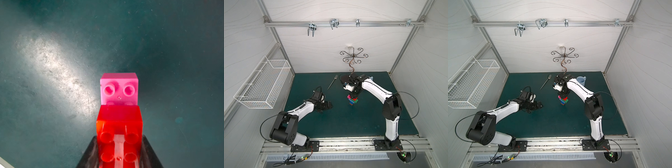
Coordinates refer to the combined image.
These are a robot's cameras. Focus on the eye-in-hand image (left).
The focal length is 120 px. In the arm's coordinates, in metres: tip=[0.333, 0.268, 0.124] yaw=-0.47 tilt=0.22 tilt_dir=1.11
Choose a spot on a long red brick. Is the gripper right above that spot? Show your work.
Long red brick: at (118, 119)
Spot straight below the gripper: (116, 143)
Error right in the image ≈ 0.002 m
Error up in the image ≈ 0.026 m
Image right, in the arm's axes = (cos(yaw), sin(yaw)) = (cos(-0.47), sin(-0.47)) = (0.892, -0.453)
Image up, in the arm's axes = (-sin(yaw), cos(yaw)) = (0.453, 0.892)
Move = error right × image right + error up × image up = 0.002 × (0.892, -0.453) + 0.026 × (0.453, 0.892) = (0.014, 0.022) m
Goal = tip + move = (0.333, 0.268) + (0.014, 0.022) = (0.347, 0.290) m
Distance to move = √(0.014² + 0.022²) = 0.026 m
Lined up (within 0.02 m)? 0.026 ≥ 0.02, so no
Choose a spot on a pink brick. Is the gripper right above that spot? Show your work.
Pink brick: at (118, 87)
Spot straight below the gripper: (116, 143)
Error right in the image ≈ 0.002 m
Error up in the image ≈ 0.040 m
Image right, in the arm's axes = (cos(yaw), sin(yaw)) = (cos(-0.47), sin(-0.47)) = (0.892, -0.453)
Image up, in the arm's axes = (-sin(yaw), cos(yaw)) = (0.453, 0.892)
Move = error right × image right + error up × image up = 0.002 × (0.892, -0.453) + 0.040 × (0.453, 0.892) = (0.020, 0.035) m
Goal = tip + move = (0.333, 0.268) + (0.020, 0.035) = (0.353, 0.303) m
Distance to move = √(0.020² + 0.035²) = 0.040 m
Lined up (within 0.02 m)? 0.040 ≥ 0.02, so no
